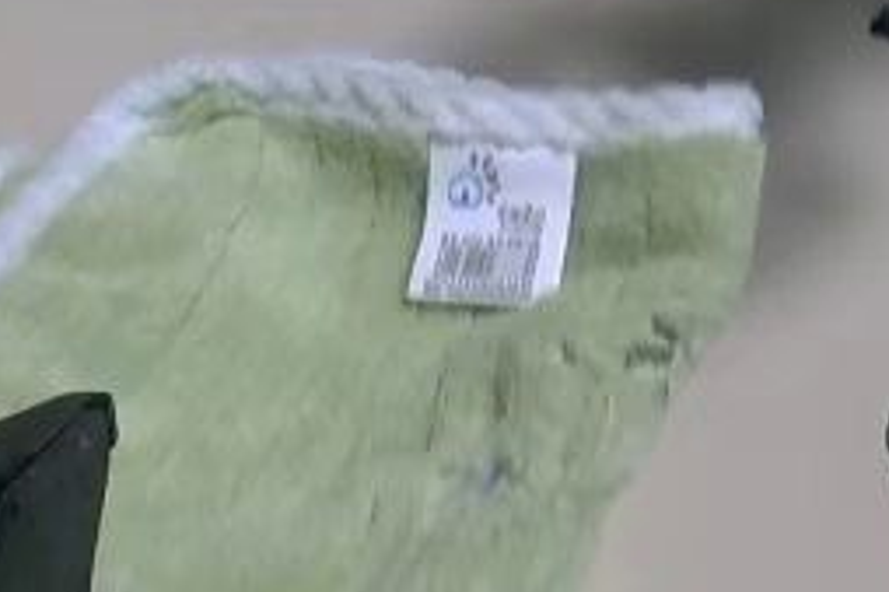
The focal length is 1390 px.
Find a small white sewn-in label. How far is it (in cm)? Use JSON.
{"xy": [498, 204], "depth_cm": 24.2}
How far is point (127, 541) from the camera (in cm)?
22.0
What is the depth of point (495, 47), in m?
0.410
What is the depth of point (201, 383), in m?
0.237
